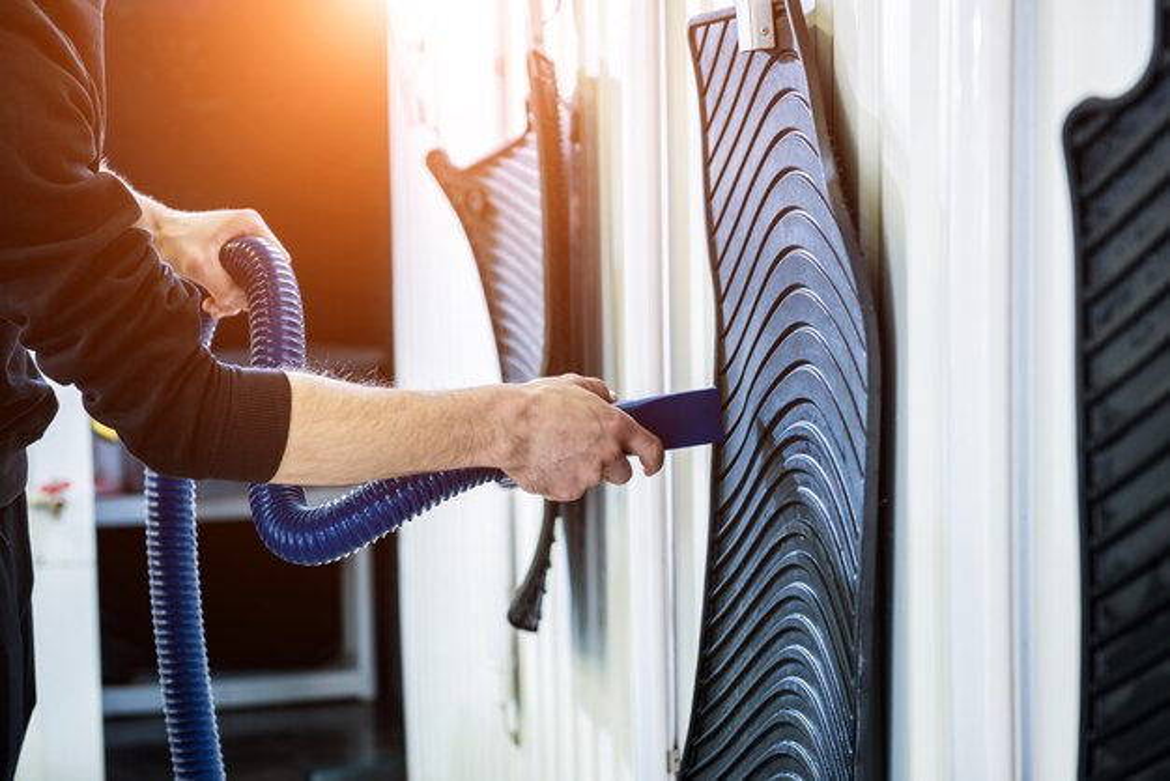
**Question:** Which is nearest the camera out of the black rubber mat at (527, 269) and the blue nozzle handle at (675, 419)?
**Answer:** The blue nozzle handle.

**Question:** distance from the blue nozzle handle at (675, 419) to the black rubber mat at (527, 269)?
**Answer:** About 0.56 metres.

**Question:** In the real world, how long is the blue nozzle handle at (675, 419)?
**Answer:** About 0.19 metres.

**Question:** how wide would u say the blue nozzle handle at (675, 419) is
**Answer:** About 0.04 metres.

